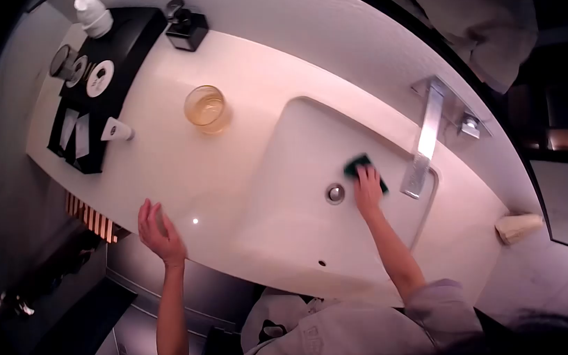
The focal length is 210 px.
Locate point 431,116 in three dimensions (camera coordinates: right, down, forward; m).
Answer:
(0.245, -0.107, 0.286)

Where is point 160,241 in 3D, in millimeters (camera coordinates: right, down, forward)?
(-252, 123, 365)

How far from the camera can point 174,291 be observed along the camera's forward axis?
338 mm

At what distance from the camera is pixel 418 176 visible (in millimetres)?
285

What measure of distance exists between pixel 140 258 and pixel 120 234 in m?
0.640

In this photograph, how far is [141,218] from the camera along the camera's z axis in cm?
37.3

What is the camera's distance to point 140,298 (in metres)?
1.203

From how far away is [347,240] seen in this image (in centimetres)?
58.3

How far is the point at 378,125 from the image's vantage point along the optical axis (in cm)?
43.9

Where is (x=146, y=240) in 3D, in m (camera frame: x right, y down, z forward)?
(-0.294, 0.127, 0.369)

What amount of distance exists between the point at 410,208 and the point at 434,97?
1.155 feet

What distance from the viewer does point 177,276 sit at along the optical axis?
0.365 m

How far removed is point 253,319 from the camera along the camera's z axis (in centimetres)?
43.2

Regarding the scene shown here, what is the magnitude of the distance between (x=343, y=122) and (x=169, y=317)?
2.007 ft

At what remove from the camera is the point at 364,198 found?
526 mm
